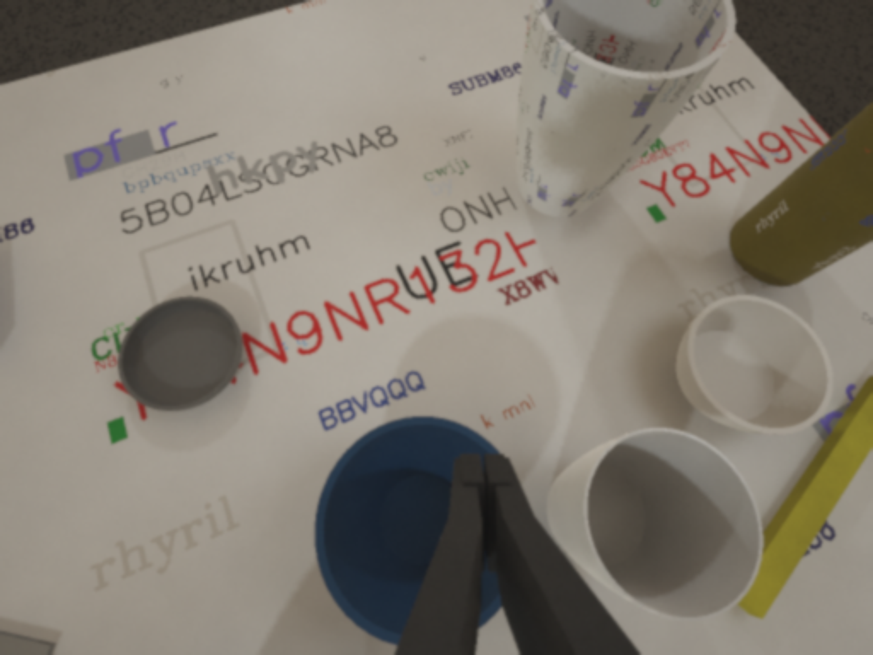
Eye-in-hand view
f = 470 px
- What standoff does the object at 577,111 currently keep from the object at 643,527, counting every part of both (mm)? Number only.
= 133
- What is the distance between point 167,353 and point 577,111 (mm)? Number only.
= 247
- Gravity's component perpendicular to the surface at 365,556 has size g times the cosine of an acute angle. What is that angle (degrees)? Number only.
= 62
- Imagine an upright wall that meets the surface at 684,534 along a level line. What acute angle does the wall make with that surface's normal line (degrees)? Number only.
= 84
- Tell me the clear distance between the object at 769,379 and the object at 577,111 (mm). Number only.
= 85
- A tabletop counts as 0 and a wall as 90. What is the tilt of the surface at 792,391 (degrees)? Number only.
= 70
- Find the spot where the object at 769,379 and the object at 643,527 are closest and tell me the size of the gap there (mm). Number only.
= 47
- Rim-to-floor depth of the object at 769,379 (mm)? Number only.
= 27
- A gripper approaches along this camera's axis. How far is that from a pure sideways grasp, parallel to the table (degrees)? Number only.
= 70
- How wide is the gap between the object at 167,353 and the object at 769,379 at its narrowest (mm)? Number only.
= 238
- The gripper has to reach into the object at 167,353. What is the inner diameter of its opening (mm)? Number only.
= 61
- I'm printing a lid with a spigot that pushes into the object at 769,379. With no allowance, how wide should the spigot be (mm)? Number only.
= 69
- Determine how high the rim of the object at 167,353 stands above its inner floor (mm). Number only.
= 8
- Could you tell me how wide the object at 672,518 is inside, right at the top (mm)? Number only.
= 61
